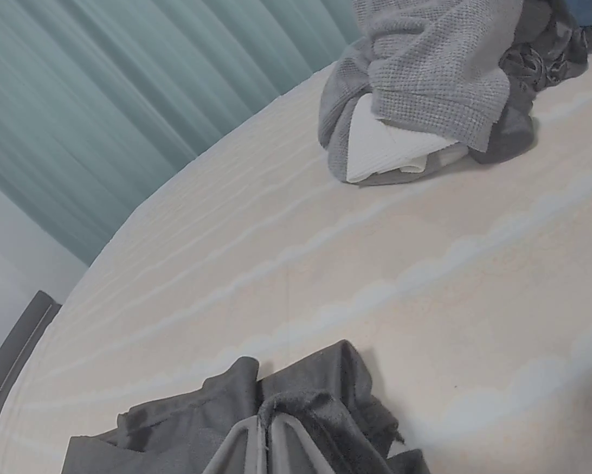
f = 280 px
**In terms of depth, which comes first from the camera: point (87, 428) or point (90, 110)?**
Point (87, 428)

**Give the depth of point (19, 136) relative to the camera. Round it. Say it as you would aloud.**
One hundred thirty-eight centimetres

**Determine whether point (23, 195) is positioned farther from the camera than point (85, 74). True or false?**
True

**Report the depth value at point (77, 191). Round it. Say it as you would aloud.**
One hundred sixty-eight centimetres

